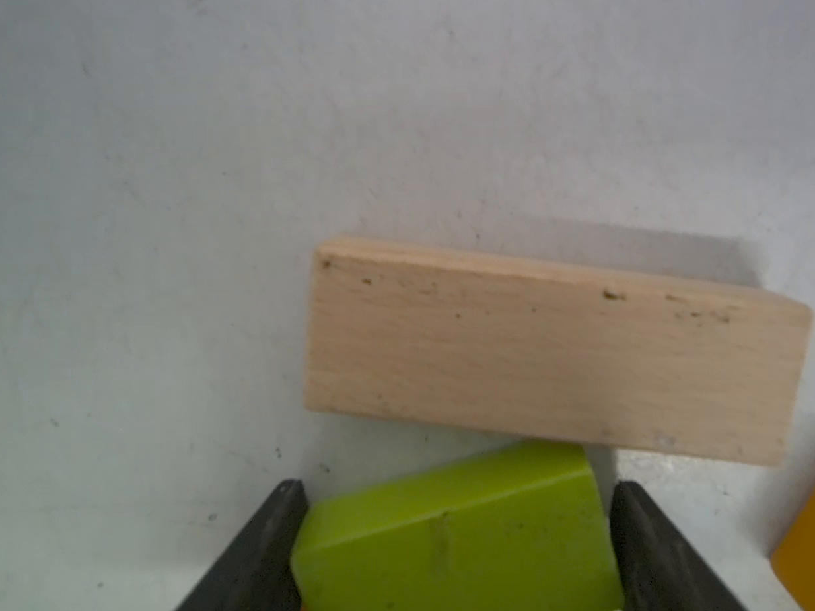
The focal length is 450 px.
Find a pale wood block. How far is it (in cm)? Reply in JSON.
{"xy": [467, 339], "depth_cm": 7.9}
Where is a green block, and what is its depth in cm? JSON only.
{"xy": [467, 551], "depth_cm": 8.0}
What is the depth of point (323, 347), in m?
0.079
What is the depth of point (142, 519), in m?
0.098
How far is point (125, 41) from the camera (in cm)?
8.1
